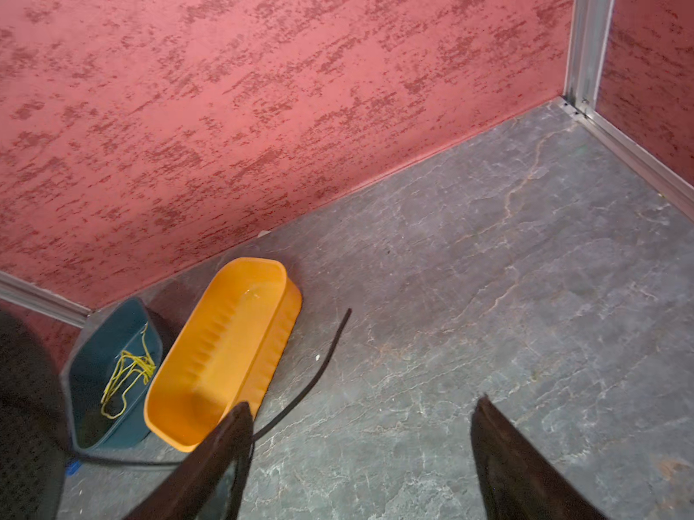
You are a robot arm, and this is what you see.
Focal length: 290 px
Operator: Say the depth of the surface at (139, 482). Report lengths in cm. Answer in JSON.
Robot: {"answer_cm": 43.5}
Operator: what depth is the surface at (179, 57) at
Report lengths in cm. Answer in JSON.
Robot: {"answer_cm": 39.6}
Operator: From where this photo was taken, how far away is the surface at (258, 282)? Report lengths in cm. Answer in JSON.
Robot: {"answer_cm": 52.3}
Operator: Along the viewing direction, how far away is the surface at (170, 178)? Report lengths in cm. Answer in JSON.
Robot: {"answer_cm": 53.3}
Operator: Camera-to-surface at (416, 325) range? Report lengths in cm. Answer in JSON.
Robot: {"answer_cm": 36.9}
